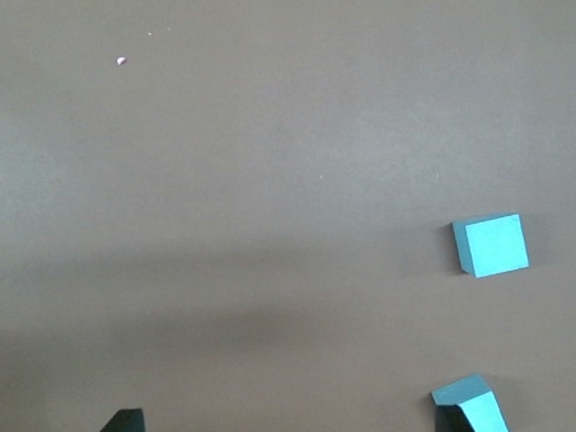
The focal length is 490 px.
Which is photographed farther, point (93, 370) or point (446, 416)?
point (93, 370)

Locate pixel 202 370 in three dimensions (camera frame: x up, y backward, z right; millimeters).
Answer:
(-189, -604, -103)

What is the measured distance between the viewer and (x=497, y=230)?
50.9cm

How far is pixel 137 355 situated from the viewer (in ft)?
2.002

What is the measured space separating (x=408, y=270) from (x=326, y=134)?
189mm

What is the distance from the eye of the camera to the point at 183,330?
604 mm

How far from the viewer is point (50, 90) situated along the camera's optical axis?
607mm

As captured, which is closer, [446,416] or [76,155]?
[446,416]

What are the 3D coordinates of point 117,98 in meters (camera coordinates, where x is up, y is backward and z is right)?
(0.138, -0.600, -0.200)

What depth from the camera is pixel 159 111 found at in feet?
1.957

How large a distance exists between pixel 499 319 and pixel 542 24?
34.9cm

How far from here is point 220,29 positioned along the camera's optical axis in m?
0.587

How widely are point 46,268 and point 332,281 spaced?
0.348m

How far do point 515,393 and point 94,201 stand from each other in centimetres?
56.0

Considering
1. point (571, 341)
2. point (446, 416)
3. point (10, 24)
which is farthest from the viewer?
point (10, 24)

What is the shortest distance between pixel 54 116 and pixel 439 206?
1.541 feet

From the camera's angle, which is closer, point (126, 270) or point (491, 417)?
point (491, 417)

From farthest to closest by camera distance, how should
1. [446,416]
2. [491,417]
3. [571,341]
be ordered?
[571,341]
[491,417]
[446,416]

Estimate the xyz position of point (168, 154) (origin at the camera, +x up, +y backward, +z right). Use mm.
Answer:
(72, -598, -140)

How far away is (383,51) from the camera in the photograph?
0.571 metres

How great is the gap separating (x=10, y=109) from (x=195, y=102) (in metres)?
0.222

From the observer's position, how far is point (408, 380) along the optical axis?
1.909 ft

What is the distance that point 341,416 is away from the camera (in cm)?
59.1
